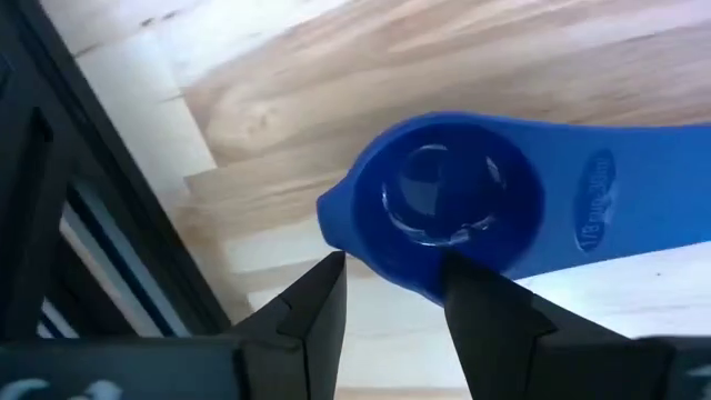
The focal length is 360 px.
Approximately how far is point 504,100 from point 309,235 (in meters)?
0.09

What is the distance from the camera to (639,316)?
4.73 inches

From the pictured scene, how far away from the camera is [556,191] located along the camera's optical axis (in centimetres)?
9.1

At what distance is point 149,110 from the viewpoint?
0.461 feet

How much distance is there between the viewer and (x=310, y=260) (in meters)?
0.15

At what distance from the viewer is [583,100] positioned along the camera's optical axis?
98mm

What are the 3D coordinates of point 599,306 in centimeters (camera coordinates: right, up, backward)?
(8.3, -3.5, -12.3)

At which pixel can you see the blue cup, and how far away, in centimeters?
[444,206], 11.0 centimeters

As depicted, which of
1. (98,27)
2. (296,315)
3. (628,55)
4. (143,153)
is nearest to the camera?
(296,315)

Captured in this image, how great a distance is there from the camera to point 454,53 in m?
0.10

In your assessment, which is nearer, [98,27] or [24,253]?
[24,253]

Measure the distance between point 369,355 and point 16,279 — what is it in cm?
12.8

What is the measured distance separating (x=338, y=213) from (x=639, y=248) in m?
0.08

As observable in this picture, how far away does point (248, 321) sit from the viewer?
6.4cm

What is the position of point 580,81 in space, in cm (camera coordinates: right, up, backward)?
(6.0, 3.3, -9.7)

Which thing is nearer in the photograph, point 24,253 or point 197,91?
point 24,253

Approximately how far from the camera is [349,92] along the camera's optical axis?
0.12 metres

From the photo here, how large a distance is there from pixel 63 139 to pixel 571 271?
0.588 ft
